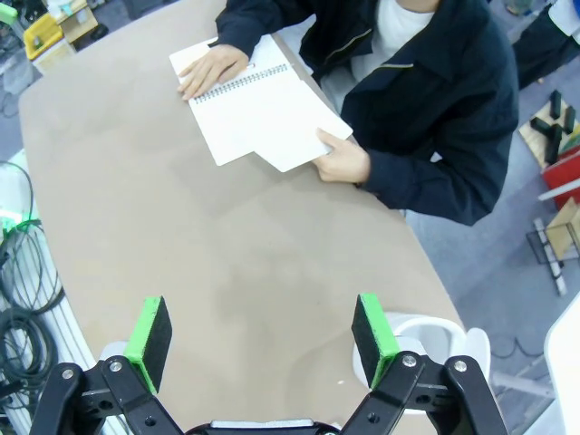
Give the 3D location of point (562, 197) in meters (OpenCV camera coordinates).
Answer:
(1.632, -0.171, 1.491)

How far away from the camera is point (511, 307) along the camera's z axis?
1455 millimetres

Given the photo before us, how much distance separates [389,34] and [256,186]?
36.1 cm

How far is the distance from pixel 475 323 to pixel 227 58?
5.193 feet

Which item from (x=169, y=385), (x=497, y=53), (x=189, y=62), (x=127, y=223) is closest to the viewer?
(x=497, y=53)

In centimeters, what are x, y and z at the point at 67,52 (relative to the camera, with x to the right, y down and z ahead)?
(-133.3, -103.4, 143.7)

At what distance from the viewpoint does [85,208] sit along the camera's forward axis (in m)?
0.514

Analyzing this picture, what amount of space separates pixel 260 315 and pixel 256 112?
35.2cm

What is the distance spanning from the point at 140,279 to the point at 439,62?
23.10 inches

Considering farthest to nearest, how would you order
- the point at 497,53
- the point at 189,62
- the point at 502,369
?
the point at 502,369
the point at 189,62
the point at 497,53

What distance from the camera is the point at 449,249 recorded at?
4.855ft

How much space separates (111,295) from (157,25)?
0.575 m

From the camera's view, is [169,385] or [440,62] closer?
[440,62]

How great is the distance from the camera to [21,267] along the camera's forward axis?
61.0 centimetres

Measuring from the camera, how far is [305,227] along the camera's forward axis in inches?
21.18

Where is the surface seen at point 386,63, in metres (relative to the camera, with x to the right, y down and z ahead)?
(0.157, -0.267, 0.483)

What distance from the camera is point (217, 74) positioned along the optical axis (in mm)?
550

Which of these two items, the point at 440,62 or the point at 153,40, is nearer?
the point at 440,62

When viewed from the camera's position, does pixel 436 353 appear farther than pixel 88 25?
No

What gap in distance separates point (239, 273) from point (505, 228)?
1.608m

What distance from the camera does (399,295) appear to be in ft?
1.735

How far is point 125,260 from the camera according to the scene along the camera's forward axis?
50.4cm

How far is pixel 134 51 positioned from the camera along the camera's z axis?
0.581 metres
